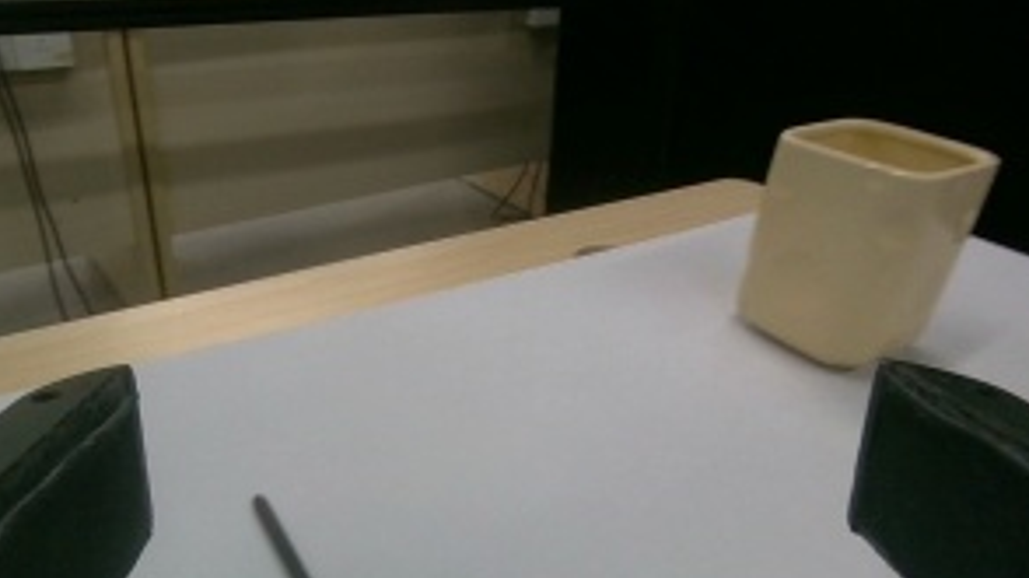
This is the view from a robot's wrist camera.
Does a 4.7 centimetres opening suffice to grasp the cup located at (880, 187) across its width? nope
